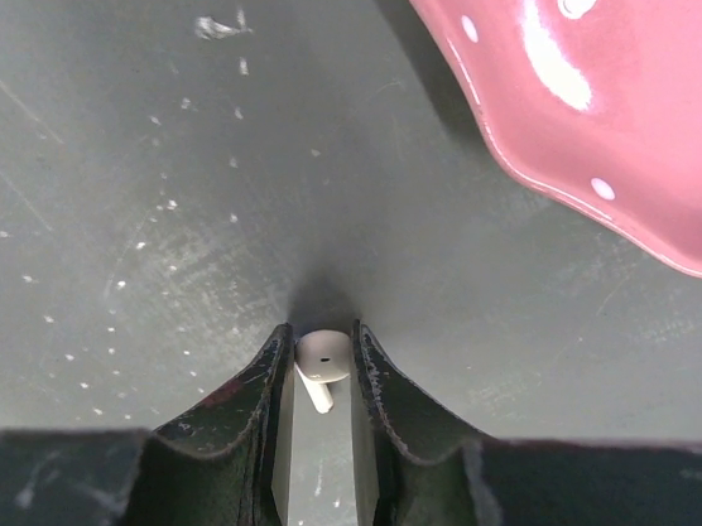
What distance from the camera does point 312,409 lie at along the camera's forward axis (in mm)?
167

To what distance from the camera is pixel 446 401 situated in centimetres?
16.2

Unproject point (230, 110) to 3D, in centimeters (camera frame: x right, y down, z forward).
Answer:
(-3.1, -4.0, 12.7)

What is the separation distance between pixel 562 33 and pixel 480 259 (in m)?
0.059

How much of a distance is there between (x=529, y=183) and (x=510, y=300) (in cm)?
4.9

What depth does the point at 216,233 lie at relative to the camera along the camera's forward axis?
0.142 meters

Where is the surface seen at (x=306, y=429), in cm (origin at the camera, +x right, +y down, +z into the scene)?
(-1.6, 5.8, 17.0)

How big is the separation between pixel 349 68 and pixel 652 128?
0.071m

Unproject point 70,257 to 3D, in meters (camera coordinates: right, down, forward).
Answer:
(-0.086, -0.002, 0.148)

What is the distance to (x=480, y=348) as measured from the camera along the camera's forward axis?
15.2 cm

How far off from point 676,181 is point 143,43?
5.24 inches

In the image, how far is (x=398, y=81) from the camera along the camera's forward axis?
0.401 feet

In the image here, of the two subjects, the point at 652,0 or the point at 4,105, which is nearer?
the point at 652,0

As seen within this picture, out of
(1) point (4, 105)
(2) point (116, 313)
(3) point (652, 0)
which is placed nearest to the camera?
(3) point (652, 0)

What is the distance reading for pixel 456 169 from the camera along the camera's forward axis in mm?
130

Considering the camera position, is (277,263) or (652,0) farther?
(277,263)

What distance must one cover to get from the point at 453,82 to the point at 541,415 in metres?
0.108

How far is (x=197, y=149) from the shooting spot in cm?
13.2

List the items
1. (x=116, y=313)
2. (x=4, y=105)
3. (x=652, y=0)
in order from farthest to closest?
(x=116, y=313), (x=4, y=105), (x=652, y=0)

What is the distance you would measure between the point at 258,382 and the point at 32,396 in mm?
125

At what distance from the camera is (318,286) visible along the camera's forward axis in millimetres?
147

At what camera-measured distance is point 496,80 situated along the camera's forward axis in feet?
0.338

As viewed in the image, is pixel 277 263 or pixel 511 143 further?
pixel 277 263
